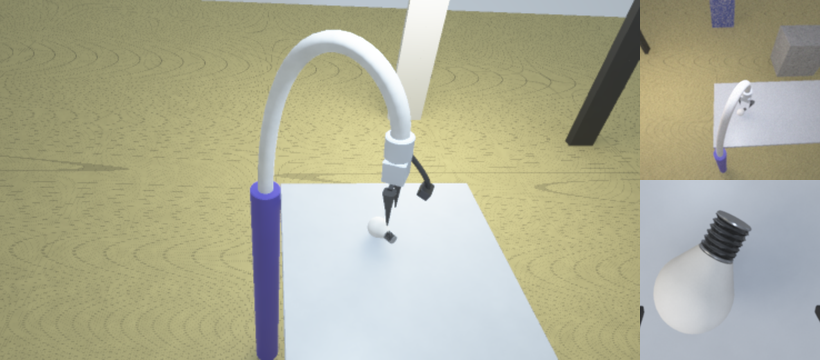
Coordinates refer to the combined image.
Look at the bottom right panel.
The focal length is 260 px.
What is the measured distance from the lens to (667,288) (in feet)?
0.514

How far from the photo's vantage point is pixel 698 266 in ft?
0.515

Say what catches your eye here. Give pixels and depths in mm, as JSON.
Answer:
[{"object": "bulb", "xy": [701, 279], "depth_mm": 156}]

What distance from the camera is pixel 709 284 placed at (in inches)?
6.17

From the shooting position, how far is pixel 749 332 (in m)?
0.235

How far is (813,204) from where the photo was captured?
0.193 metres

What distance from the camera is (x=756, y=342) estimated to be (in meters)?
0.240

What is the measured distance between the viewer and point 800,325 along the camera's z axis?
0.236m
